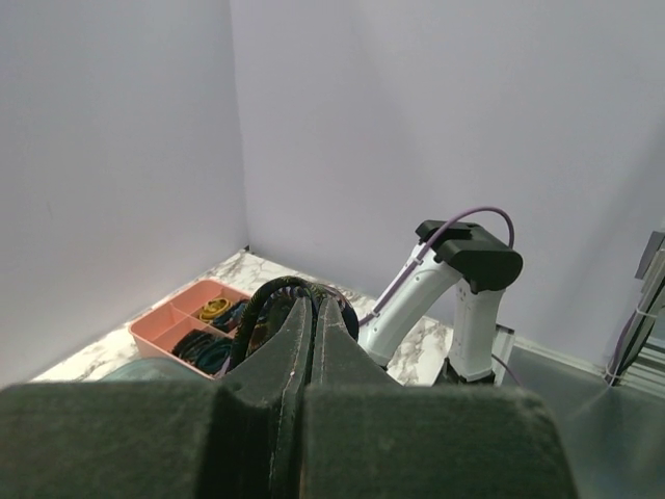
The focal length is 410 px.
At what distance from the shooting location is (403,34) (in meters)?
0.848

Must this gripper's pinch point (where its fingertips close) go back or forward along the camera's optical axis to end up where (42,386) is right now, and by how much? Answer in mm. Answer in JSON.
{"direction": "back", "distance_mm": 116}

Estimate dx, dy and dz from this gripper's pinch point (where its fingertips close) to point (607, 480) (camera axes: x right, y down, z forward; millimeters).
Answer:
(467, 365, 533)

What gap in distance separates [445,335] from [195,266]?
0.704 metres

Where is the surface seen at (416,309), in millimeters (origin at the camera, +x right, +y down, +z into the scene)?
(111, 75, 558)

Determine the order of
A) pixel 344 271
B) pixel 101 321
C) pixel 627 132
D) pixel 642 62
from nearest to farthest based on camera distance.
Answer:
pixel 642 62 < pixel 627 132 < pixel 101 321 < pixel 344 271

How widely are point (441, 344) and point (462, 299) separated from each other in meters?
0.396

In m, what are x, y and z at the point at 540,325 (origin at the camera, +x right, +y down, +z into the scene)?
(0.490, 0.170, 0.963)

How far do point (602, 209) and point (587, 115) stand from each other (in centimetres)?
18.9

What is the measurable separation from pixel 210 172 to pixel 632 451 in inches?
43.81

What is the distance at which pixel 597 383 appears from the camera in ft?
2.849

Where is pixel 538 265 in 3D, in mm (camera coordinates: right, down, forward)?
(459, 25, 914)

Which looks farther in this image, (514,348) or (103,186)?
(514,348)

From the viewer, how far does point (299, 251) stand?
1248 millimetres

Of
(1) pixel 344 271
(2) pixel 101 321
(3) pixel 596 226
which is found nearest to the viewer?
(3) pixel 596 226

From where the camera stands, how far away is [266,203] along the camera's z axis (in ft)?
4.039

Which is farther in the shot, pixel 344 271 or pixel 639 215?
pixel 344 271

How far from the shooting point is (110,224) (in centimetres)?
88.5

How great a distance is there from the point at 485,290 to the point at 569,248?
0.439 meters

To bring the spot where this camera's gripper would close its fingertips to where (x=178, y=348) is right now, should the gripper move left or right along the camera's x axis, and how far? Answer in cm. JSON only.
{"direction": "left", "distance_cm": 31.4}

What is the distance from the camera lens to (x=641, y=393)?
2.773ft

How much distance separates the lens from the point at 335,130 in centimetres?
101.6

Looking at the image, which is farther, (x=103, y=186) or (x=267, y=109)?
(x=267, y=109)

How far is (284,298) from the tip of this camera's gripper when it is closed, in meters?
0.019

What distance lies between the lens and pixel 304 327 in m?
0.109

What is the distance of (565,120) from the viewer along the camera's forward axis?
2.556 feet

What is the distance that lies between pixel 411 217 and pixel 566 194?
1.117 feet
